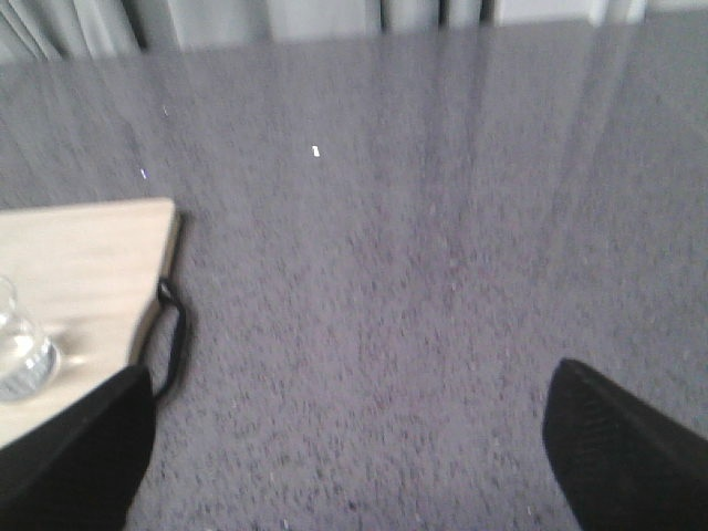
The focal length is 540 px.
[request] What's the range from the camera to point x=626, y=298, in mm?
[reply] Roughly 359 mm.
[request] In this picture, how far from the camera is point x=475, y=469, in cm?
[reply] Roughly 28.6 cm.
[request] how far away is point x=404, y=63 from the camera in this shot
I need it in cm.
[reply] Roughly 60.5 cm.
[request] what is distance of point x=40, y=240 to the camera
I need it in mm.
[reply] Roughly 399 mm.
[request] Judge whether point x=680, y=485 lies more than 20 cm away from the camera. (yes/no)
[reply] No.
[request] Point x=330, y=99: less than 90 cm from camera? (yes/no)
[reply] Yes.
